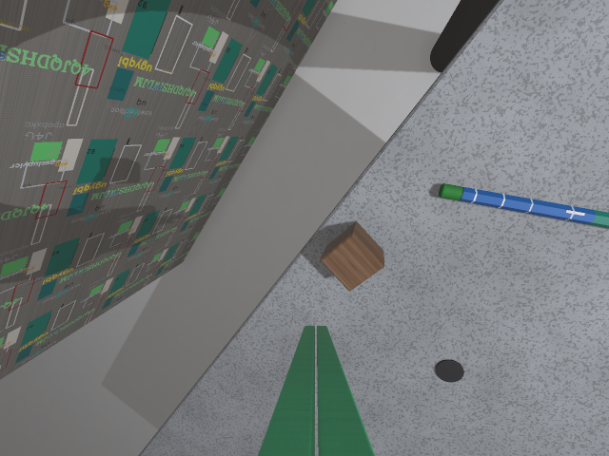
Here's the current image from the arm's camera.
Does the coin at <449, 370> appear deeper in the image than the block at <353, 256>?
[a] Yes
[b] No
a
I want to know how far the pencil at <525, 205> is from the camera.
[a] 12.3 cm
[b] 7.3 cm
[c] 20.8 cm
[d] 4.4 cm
c
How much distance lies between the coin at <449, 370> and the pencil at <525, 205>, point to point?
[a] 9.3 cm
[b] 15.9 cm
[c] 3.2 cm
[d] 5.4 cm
b
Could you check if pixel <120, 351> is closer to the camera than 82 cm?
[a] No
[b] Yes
a
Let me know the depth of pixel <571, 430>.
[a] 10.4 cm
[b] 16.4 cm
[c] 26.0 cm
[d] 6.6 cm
c
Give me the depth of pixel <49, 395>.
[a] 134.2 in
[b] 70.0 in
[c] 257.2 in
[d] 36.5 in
b
